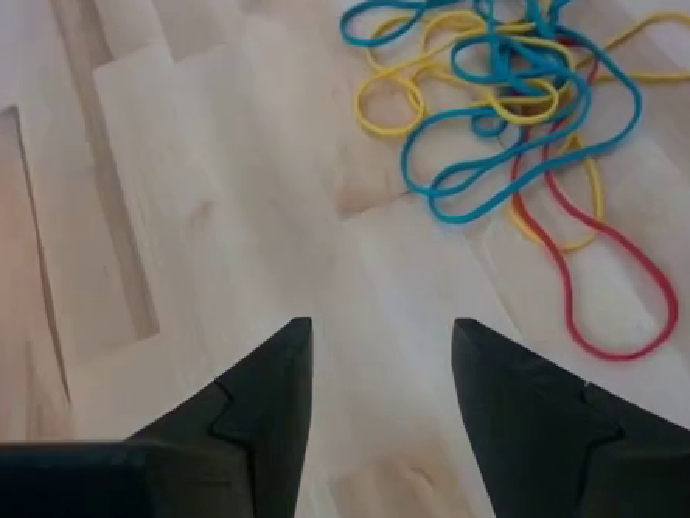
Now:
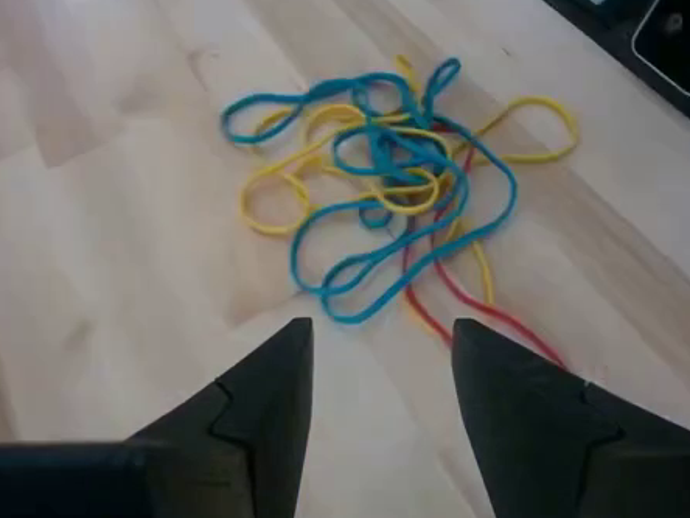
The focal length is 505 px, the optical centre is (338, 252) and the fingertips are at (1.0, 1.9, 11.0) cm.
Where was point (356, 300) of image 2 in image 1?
[463, 204]
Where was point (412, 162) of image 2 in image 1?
[533, 72]
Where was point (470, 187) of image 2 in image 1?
[591, 101]
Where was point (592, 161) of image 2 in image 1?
out of view
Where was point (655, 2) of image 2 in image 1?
out of view
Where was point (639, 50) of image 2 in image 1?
out of view
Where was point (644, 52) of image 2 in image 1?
out of view
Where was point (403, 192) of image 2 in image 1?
[519, 102]
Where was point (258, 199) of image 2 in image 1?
[373, 101]
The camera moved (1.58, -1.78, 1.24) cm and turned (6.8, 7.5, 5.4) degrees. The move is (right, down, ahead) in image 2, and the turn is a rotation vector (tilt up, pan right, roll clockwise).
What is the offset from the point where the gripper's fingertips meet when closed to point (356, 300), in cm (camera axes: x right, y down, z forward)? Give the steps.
Same point in image 1: (463, 204)
Lens distortion: small
With the camera's turn undone = (463, 204) rotated by (-6.8, -7.5, -5.4) degrees = (392, 256)
Parallax in y = 256 - 300 = -44 px
Pixels from centre = 256 - 252 = 4 px
Depth = (focal length * move down - pixels from centre * move ahead) / parallax = (505 * (-1.78) - 4 * 1.24) / (-44) = (-898.9 - 4.96) / (-44) = -903.86 / (-44) = 20.5 cm
Right of the camera = (x - centre x) * depth / focal length = (356 - 338) * 20.5 / 505 = 0.7 cm
Down from the camera = (y - centre y) * depth / focal length = (300 - 252) * 20.5 / 505 = 1.9 cm
Offset = (right, down, depth) - fingertips = (0.7, 1.9, 20.5) - (1.0, 1.9, 11.0) = (-0.3, 0.0, 9.5) cm
Between the fingers? no
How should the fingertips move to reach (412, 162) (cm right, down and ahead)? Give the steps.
Same point in image 1: (533, 72)
Lens distortion: small
With the camera's turn undone = (533, 72) rotated by (-6.8, -7.5, -5.4) degrees = (441, 129)
Parallax in y = 129 - 162 = -33 px
Pixels from centre = 129 - 252 = -123 px
Depth = (focal length * move down - pixels from centre * move ahead) / parallax = (505 * (-1.78) - (-123) * 1.24) / (-33) = (-898.9 - (-152.52)) / (-33) = -746.38 / (-33) = 22.6 cm
Right of the camera = (x - centre x) * depth / focal length = (412 - 338) * 22.6 / 505 = 3.3 cm
Down from the camera = (y - centre y) * depth / focal length = (162 - 252) * 22.6 / 505 = -4.0 cm
Offset = (right, down, depth) - fingertips = (3.3, -4.0, 22.6) - (1.0, 1.9, 11.0) = (2.3, -5.9, 11.6) cm
Between the fingers? no
